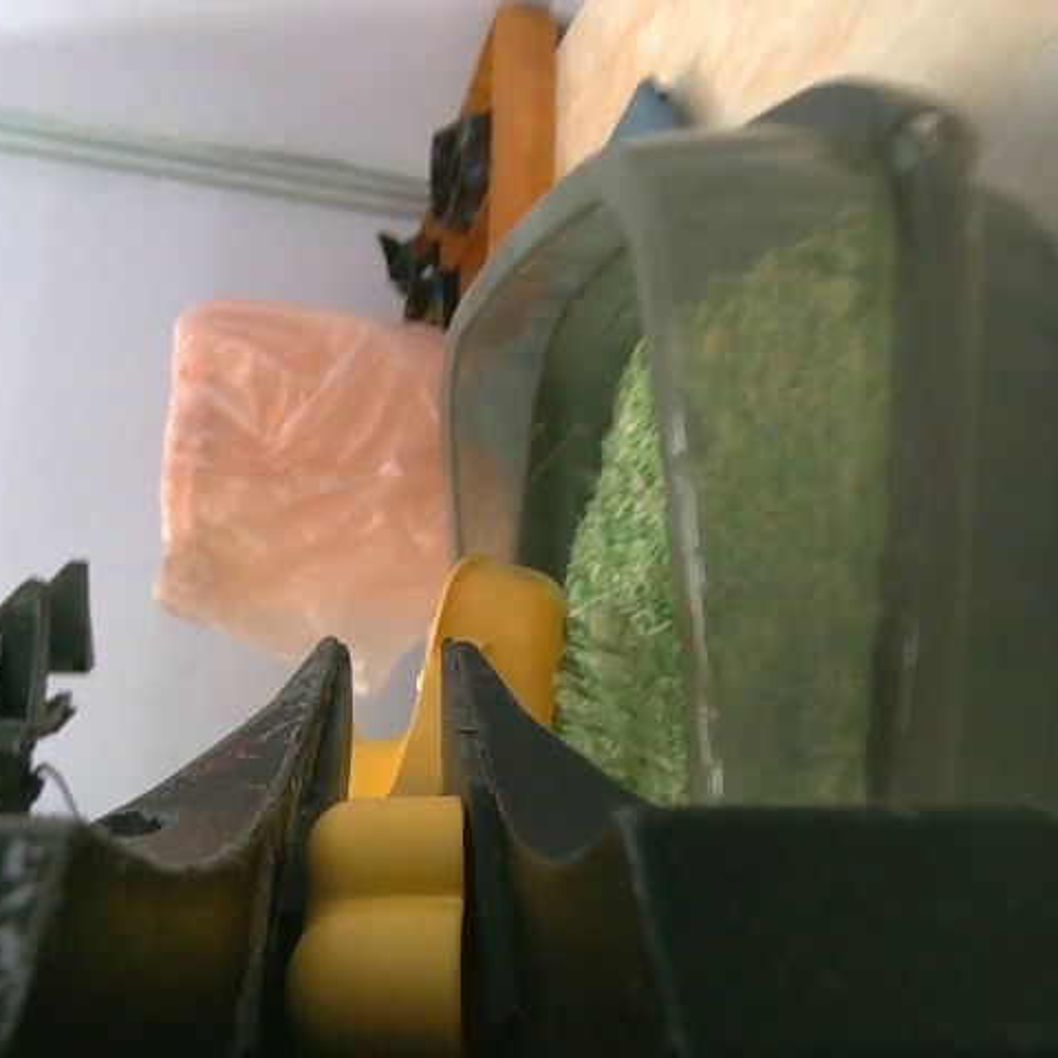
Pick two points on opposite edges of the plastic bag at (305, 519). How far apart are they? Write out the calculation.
Actual size: about 23.2 cm
Opposite edges: (291, 657), (326, 313)
Size in the image = sqrt((326 - 291)^2 + (657 - 313)^2) = 346 px
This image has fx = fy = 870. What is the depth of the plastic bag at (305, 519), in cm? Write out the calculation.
Distance = focal length * actual size / size in the image = 870 * 23.2 / 346 = 58.3 cm
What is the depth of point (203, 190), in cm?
96.7
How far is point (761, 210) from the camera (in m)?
0.185
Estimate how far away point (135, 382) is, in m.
0.942
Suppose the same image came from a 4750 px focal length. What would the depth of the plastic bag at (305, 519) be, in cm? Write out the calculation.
Distance = focal length * actual size / size in the image = 4750 * 23.2 / 346 = 318.5 cm
